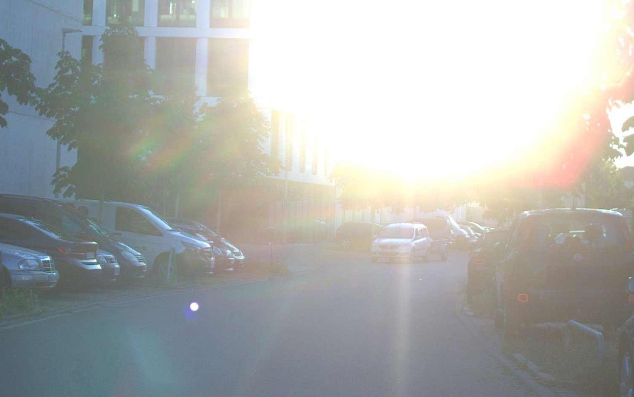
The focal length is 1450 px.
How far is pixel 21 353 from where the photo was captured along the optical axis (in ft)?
49.5

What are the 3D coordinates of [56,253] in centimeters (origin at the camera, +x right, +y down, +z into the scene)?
(-422, 88, 2345)

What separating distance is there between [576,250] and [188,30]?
57.6 meters

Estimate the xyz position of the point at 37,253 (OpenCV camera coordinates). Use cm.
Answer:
(-447, 87, 2311)

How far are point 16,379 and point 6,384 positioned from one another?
0.39 metres

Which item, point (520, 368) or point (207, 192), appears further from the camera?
point (207, 192)

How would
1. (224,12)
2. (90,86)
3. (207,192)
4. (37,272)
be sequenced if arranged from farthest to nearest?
(224,12)
(207,192)
(90,86)
(37,272)

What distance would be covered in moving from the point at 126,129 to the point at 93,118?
115 inches

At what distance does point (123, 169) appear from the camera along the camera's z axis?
32383mm

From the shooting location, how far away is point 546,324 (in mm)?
16868

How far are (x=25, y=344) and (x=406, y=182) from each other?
5492 cm

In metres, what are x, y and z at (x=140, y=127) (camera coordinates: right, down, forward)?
(-3.99, -1.59, 32.74)

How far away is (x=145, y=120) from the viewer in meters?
32.4

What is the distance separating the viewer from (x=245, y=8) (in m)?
72.7

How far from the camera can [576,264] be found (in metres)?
16.4

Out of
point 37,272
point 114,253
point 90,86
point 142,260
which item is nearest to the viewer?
point 37,272

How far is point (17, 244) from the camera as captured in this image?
77.5ft

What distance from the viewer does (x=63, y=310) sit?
22418mm

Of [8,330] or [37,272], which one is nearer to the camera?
[8,330]

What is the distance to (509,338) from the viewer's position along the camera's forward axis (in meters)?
17.8

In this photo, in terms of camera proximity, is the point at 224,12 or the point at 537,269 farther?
the point at 224,12

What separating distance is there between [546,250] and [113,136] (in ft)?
55.7

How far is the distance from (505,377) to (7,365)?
470 centimetres
